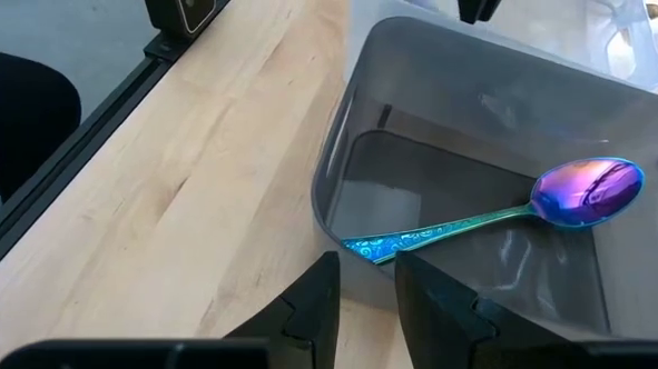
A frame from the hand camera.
> Given the gripper's current pointing direction, how far ahead of the fingertips is the iridescent spoon at [508, 211]?
11.3 cm
> Given the gripper's current pointing direction, how far ahead of the fingertips is the dark tray at [431, 100]?
14.4 cm
> vertical distance from gripper axis to the dark tray at [431, 100] (end-effector frame)?
3.6 cm up
> State the lateral offset of the dark tray at [431, 100] with respect to the gripper tips.
4.9 cm right
> Which way must you shift to be aligned with the iridescent spoon at [508, 211]: left or right?
right
